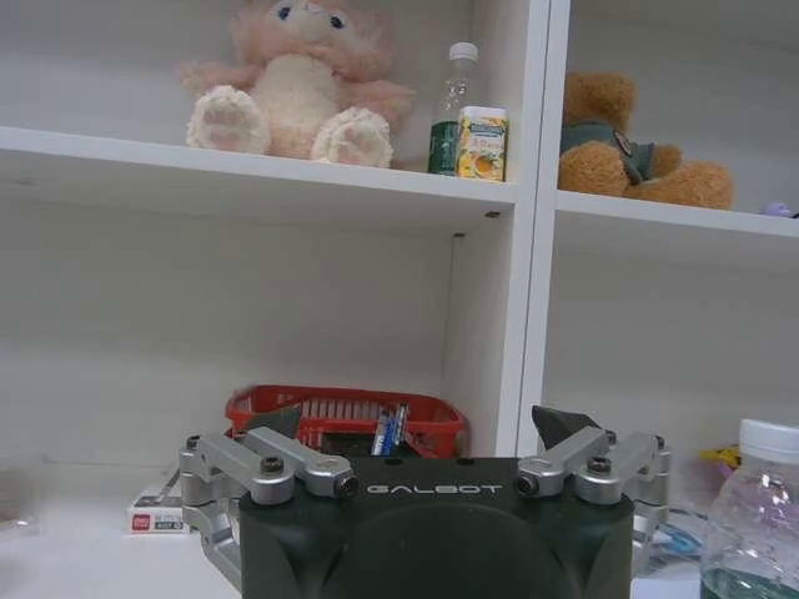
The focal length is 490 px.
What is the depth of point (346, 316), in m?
0.653
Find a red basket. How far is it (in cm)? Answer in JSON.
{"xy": [362, 406], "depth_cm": 64.1}
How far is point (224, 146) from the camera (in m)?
0.430
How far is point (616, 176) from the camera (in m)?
0.457
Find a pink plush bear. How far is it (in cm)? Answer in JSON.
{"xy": [306, 94], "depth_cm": 51.5}
